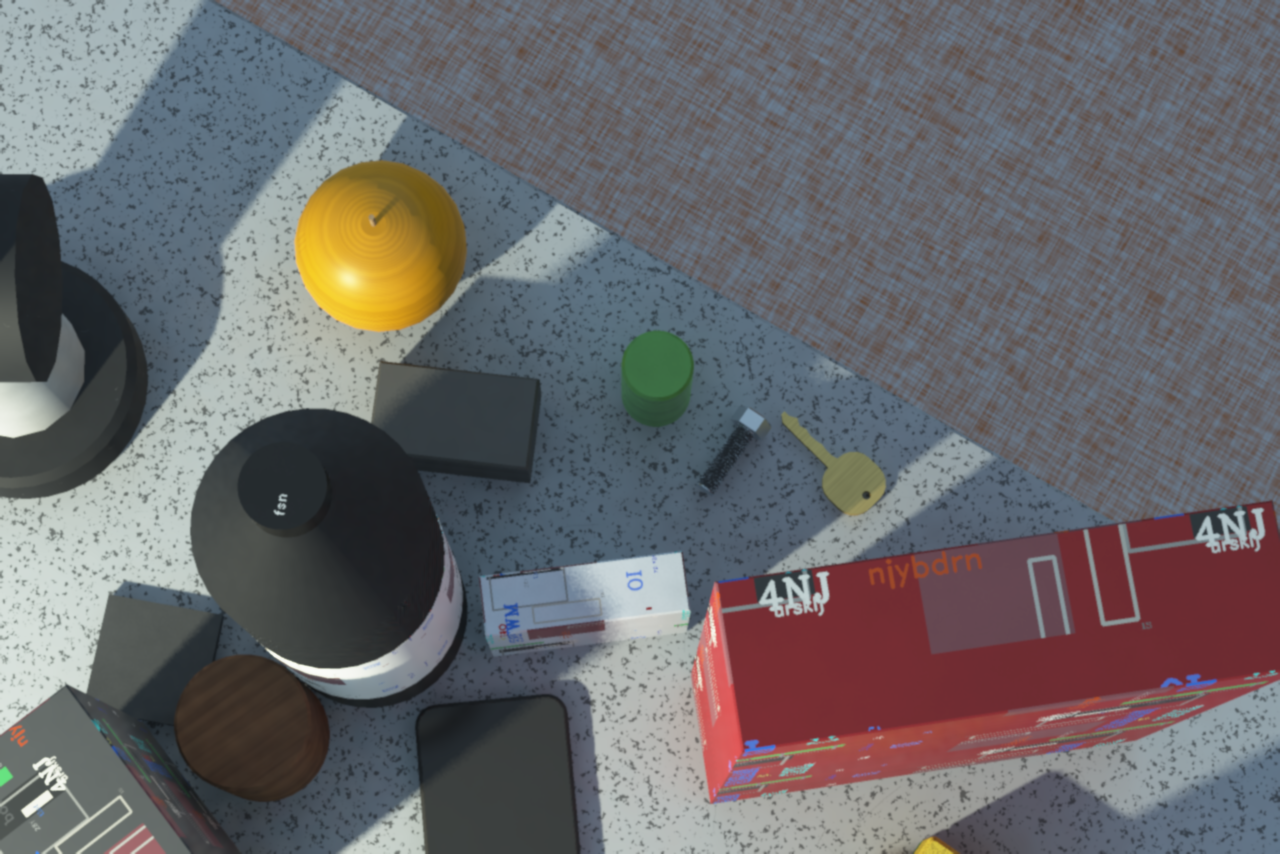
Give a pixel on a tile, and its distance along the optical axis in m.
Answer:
[150, 656], 1.132 m

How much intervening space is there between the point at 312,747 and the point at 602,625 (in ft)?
0.44

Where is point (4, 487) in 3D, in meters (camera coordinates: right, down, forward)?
(-0.285, 0.027, 1.122)

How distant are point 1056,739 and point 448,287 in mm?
336

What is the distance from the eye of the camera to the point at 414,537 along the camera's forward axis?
2.974ft

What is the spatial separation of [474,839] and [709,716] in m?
0.15

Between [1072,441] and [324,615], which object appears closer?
[324,615]

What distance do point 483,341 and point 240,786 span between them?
24.3 centimetres

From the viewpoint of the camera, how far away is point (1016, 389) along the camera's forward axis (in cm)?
197.3

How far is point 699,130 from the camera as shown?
2016 mm

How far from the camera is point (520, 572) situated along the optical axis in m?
1.07

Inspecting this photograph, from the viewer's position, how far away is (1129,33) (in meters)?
2.04

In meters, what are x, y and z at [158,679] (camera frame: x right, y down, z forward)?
(-0.217, 0.114, 1.130)

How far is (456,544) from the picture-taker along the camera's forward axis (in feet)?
3.77

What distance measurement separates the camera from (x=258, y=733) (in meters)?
1.06

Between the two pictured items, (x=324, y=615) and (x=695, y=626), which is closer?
(x=324, y=615)

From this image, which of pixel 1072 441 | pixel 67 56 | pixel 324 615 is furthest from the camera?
pixel 1072 441

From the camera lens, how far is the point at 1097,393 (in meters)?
1.97

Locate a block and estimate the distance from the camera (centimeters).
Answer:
[460, 419], 112.8 centimeters
